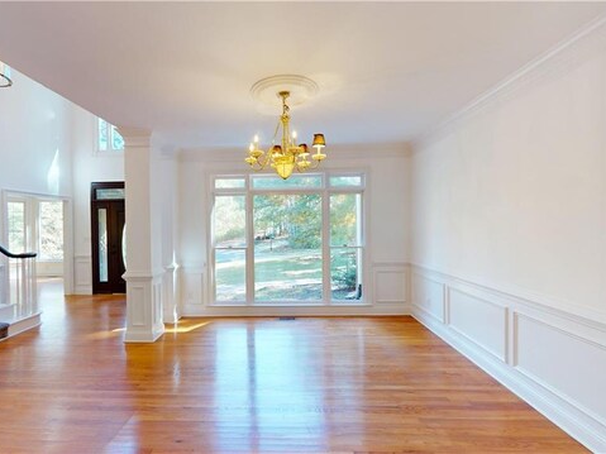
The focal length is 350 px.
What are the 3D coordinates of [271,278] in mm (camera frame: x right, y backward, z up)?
(-524, -5632, -827)

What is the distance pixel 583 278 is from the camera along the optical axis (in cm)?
238

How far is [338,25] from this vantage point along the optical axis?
2.06m

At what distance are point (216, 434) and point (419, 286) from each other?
373 centimetres

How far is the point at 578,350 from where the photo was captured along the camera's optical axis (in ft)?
8.08

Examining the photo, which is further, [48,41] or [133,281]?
[133,281]

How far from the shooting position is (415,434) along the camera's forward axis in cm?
246

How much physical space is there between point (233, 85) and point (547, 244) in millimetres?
2639

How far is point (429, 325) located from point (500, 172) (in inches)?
95.7

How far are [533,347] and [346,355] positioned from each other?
167 cm

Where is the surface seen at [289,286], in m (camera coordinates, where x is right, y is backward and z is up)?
(-0.24, -5.64, -0.95)

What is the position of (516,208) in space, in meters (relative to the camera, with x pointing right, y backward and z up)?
(1.73, -3.04, 0.16)

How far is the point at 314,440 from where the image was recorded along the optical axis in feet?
7.65

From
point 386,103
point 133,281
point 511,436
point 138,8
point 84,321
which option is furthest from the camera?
point 84,321

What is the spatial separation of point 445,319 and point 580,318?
2058 millimetres

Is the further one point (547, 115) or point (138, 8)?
point (547, 115)

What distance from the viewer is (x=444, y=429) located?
253cm

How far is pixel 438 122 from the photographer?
424cm

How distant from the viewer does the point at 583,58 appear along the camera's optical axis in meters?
2.36

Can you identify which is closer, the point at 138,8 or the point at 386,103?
the point at 138,8

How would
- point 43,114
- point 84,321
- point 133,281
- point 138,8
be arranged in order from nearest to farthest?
1. point 138,8
2. point 133,281
3. point 84,321
4. point 43,114

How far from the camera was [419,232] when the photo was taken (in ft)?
17.2

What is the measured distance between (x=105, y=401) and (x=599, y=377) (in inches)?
136
